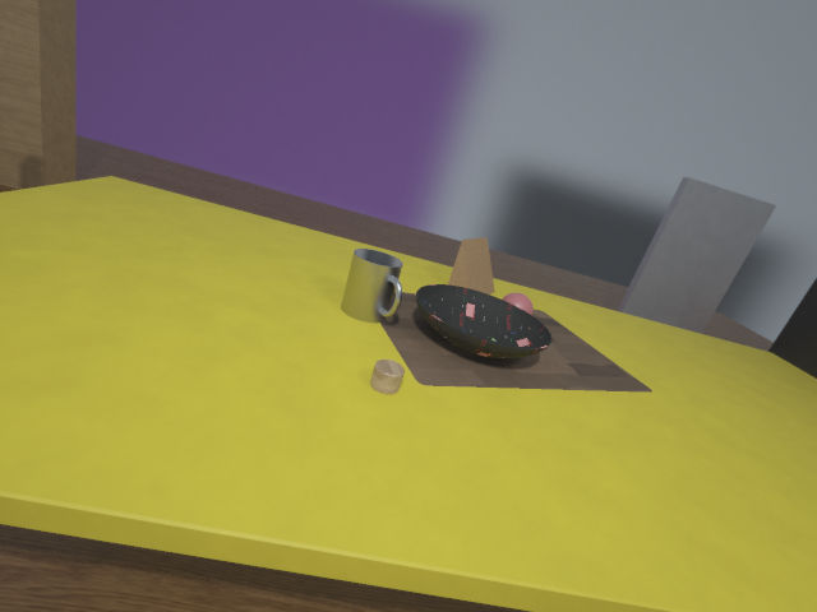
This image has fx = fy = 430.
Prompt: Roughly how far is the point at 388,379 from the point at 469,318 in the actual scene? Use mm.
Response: 315

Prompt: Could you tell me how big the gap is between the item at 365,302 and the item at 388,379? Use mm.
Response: 133

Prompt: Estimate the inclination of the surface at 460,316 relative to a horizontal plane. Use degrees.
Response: 30

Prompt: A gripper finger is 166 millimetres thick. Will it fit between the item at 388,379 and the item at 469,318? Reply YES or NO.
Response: NO

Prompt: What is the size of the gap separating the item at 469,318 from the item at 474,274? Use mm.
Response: 120

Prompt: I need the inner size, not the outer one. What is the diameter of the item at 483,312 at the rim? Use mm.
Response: 224

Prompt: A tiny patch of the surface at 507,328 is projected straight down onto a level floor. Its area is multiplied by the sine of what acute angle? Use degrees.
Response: 56

